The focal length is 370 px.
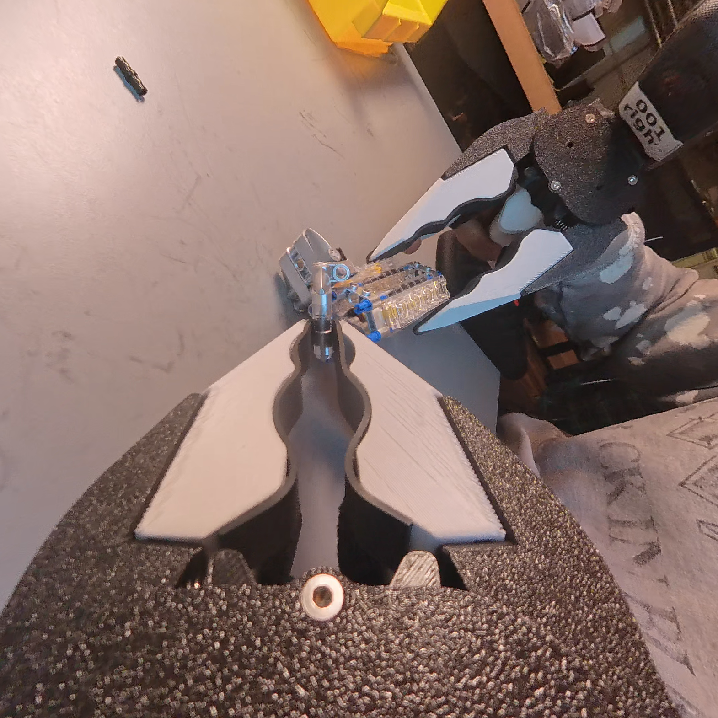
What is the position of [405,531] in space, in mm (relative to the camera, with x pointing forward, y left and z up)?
(66, -8, -31)

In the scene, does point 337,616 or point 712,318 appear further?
point 712,318

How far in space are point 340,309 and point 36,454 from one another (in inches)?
4.90

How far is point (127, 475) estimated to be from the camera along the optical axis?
70 millimetres

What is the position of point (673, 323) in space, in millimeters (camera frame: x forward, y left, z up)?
(422, -329, 36)

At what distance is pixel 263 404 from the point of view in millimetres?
91

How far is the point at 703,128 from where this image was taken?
183mm

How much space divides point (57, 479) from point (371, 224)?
0.893 ft

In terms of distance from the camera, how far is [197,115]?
7.67 inches

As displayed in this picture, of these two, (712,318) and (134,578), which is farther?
(712,318)

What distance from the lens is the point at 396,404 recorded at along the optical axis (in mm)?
95

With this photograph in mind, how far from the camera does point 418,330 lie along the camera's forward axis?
0.237m

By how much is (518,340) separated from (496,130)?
0.905 ft

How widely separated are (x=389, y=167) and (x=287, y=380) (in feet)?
1.138

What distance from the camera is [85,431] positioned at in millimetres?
111

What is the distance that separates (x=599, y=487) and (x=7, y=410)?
0.353 m

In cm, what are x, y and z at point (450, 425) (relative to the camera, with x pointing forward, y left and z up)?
(9.0, -2.1, -1.6)

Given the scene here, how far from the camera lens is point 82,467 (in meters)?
0.108

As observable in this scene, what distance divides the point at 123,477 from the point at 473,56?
0.738m

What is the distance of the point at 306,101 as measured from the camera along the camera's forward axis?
0.959ft
